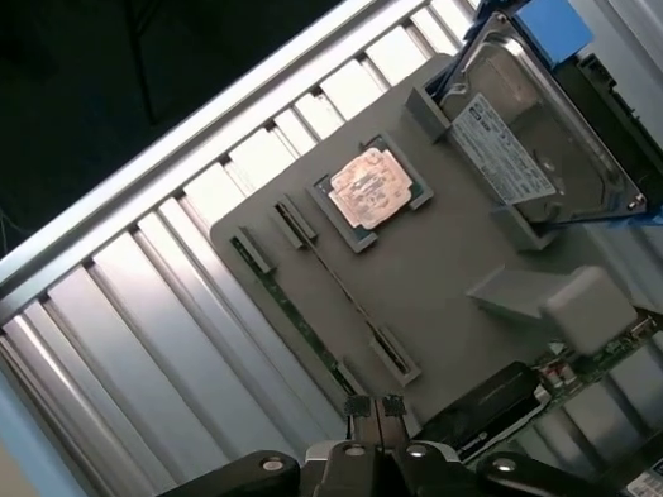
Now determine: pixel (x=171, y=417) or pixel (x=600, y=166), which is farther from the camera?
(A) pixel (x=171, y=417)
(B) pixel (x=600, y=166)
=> A
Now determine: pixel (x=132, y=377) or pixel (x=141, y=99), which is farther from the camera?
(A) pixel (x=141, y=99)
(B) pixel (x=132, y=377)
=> A
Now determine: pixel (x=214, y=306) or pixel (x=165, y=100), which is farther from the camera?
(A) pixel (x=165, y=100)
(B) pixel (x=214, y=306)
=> A
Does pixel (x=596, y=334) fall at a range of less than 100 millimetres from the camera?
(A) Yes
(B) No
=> B
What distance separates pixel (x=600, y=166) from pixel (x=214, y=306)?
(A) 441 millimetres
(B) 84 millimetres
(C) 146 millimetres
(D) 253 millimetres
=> D
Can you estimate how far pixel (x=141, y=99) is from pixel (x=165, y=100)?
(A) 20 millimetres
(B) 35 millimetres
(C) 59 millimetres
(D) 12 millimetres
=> C
